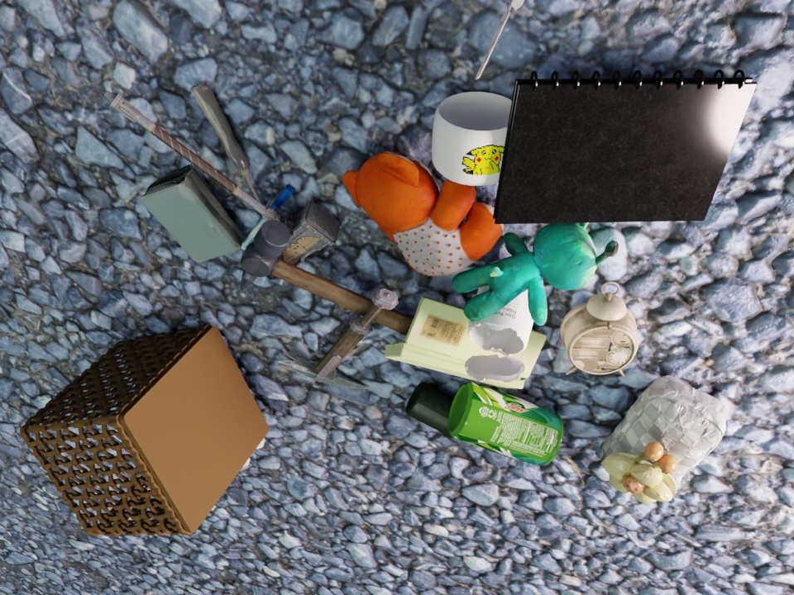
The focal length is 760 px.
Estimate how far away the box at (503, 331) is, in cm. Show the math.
Edges: (522, 291), (521, 380)
True span: about 10.9 cm
Span in pixels = sqrt((522 - 521)^2 + (380 - 291)^2) = 89 px
Distance = focal length * true span / span in pixels = 760 * 10.9 / 89 = 93.1 cm
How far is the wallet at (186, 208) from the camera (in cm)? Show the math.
Edges: (164, 175), (224, 256)
True span: about 13.7 cm
Span in pixels = sqrt((224 - 164)^2 + (256 - 175)^2) = 101 px
Distance = focal length * true span / span in pixels = 760 * 13.7 / 101 = 103.1 cm
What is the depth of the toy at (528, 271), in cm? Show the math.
Edges: (470, 320), (585, 224)
True span: about 17.2 cm
Span in pixels = sqrt((585 - 470)^2 + (320 - 224)^2) = 150 px
Distance = focal length * true span / span in pixels = 760 * 17.2 / 150 = 87.1 cm
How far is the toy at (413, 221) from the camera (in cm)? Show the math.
Edges: (375, 155), (470, 266)
True span: about 17.2 cm
Span in pixels = sqrt((470 - 375)^2 + (266 - 155)^2) = 146 px
Distance = focal length * true span / span in pixels = 760 * 17.2 / 146 = 89.5 cm
